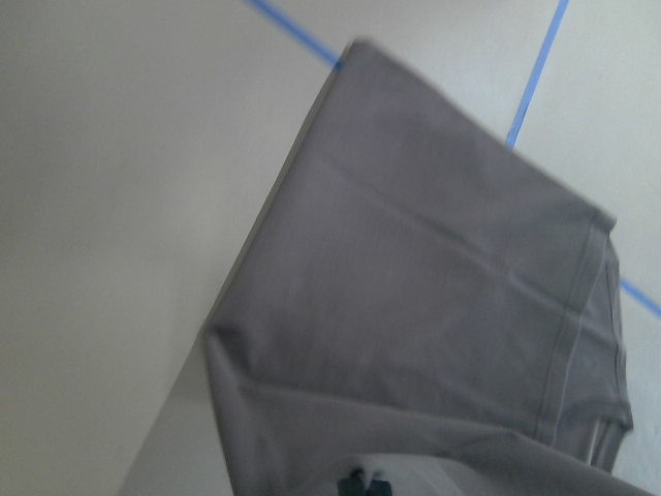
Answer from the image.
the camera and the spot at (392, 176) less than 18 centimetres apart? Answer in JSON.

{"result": false}

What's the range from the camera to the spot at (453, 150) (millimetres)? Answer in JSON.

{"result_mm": 420}

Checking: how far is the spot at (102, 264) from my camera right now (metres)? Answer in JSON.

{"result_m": 0.305}

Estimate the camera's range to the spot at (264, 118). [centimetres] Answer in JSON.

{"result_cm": 36.3}

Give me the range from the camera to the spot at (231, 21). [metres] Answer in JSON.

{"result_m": 0.368}

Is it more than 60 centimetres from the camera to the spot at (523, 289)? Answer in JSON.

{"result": false}

